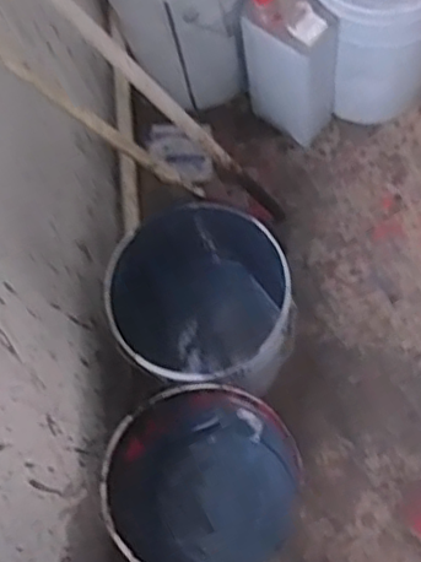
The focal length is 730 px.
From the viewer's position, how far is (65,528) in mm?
1010

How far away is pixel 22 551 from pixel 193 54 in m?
1.00

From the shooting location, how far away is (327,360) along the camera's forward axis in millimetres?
1408

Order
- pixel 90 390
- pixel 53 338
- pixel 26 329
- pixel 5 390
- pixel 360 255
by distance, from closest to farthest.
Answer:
pixel 5 390 → pixel 26 329 → pixel 53 338 → pixel 90 390 → pixel 360 255

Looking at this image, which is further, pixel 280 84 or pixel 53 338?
pixel 280 84

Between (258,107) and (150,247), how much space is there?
0.51 meters

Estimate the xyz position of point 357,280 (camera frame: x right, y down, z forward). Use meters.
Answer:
(0.305, -0.001, 1.489)

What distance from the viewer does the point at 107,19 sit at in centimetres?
155.0

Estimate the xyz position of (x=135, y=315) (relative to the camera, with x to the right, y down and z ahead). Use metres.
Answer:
(-0.125, 0.061, 1.250)

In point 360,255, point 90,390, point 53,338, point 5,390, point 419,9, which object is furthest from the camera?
point 360,255

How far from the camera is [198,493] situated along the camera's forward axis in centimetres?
128.1

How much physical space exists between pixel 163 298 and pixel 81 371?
192 millimetres

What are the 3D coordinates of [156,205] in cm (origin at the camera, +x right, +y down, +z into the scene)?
(-10.9, -15.3, 154.5)

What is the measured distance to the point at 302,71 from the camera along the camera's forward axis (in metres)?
1.39

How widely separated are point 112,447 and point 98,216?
483 millimetres

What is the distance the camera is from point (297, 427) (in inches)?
53.94

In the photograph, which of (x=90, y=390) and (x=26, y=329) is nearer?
(x=26, y=329)

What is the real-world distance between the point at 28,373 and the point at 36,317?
0.305 feet

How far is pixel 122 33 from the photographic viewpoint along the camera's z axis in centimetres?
155.7

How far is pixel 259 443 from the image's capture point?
1.29 meters

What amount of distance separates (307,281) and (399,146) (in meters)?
0.38

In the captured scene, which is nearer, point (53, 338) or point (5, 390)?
point (5, 390)

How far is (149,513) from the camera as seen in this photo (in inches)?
48.57
